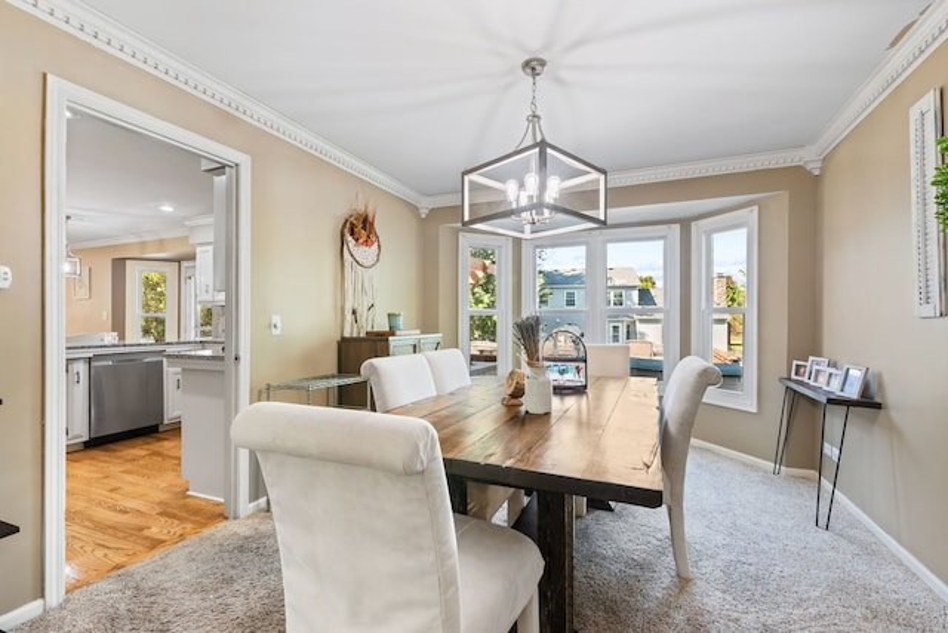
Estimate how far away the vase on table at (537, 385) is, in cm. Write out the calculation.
Opposite edges: (539, 362), (536, 414)
True size ~ 22.2 cm
Apparent size = sqrt((539 - 536)**2 + (414 - 362)**2) = 52 px
Focal length ~ 430 px
Distance = focal length * true size / apparent size = 430 * 22.2 / 52 = 183.6 cm
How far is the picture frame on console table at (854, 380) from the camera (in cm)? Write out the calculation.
Opposite edges: (856, 365), (848, 398)
True size ~ 19.4 cm
Apparent size = sqrt((856 - 848)**2 + (398 - 365)**2) = 34 px
Distance = focal length * true size / apparent size = 430 * 19.4 / 34 = 245.4 cm
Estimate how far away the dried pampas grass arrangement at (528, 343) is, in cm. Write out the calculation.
Opposite edges: (530, 314), (530, 364)
True size ~ 21.1 cm
Apparent size = 364 - 314 = 50 px
Distance = focal length * true size / apparent size = 430 * 21.1 / 50 = 181.5 cm
